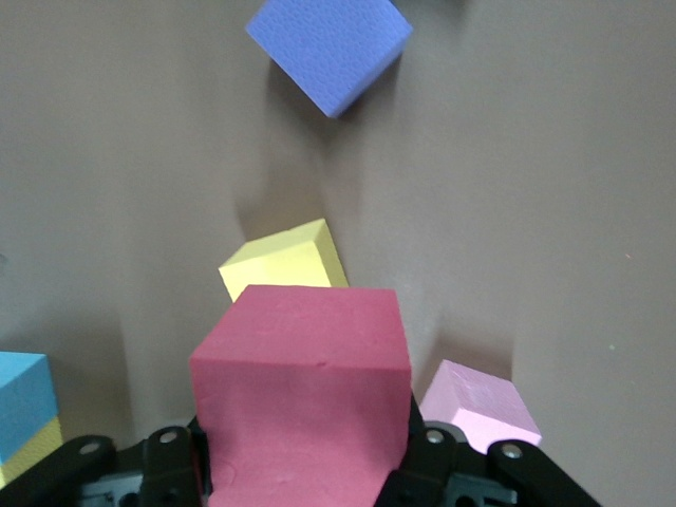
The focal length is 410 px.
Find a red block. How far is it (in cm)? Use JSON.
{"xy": [301, 372], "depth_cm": 10.7}
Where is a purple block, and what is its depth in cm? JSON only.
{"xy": [468, 398], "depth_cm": 28.0}
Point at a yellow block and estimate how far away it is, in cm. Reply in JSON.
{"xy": [299, 256], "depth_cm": 24.1}
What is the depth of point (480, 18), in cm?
25.1
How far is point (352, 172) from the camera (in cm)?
28.4
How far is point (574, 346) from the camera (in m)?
0.312
